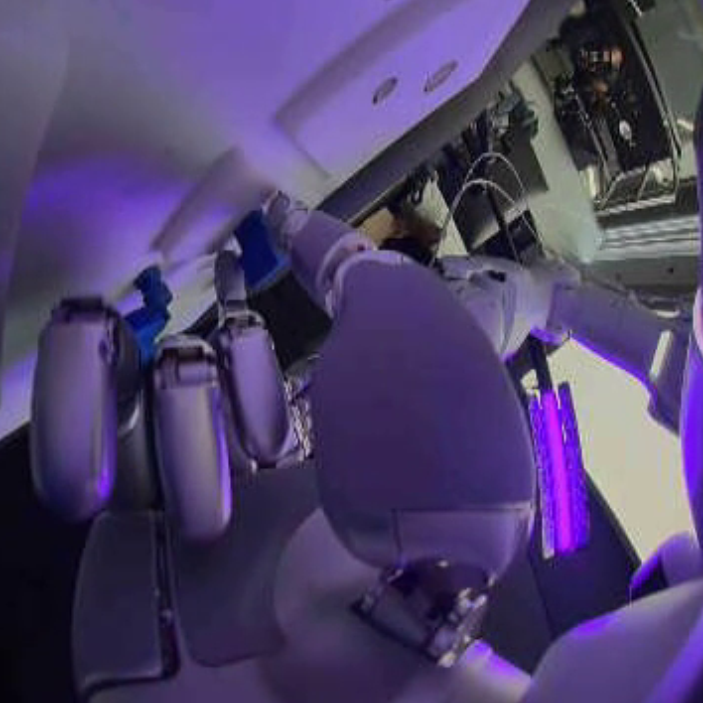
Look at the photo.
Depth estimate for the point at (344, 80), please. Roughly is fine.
Roughly 72 mm.

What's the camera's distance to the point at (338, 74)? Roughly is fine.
It's 71 mm away.

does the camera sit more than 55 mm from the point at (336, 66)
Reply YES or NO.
YES

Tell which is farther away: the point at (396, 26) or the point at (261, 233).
It would be the point at (261, 233).

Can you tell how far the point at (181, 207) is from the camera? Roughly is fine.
It's 80 mm away.

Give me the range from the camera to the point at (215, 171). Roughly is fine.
Roughly 77 mm.

